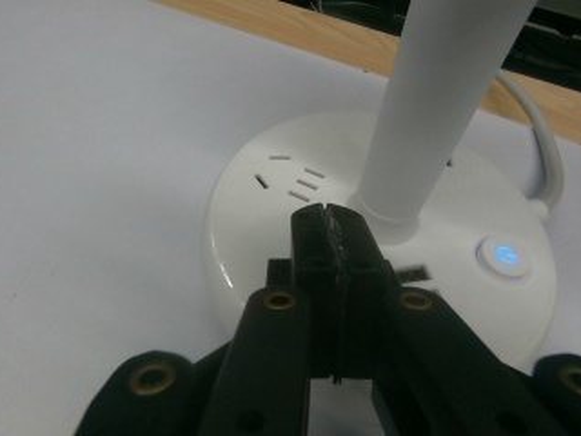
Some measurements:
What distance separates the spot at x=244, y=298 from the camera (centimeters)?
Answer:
10.6 cm
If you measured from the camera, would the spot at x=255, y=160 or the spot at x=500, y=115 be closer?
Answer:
the spot at x=255, y=160
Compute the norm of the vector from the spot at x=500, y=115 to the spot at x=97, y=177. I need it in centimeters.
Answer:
23.6 cm
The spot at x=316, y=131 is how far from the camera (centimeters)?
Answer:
15.7 cm
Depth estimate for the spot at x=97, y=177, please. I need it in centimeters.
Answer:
17.1 cm
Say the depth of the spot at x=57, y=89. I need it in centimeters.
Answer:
20.6 cm
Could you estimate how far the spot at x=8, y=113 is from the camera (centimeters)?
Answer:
19.0 cm
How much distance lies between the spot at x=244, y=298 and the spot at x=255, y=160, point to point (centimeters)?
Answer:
5.7 cm
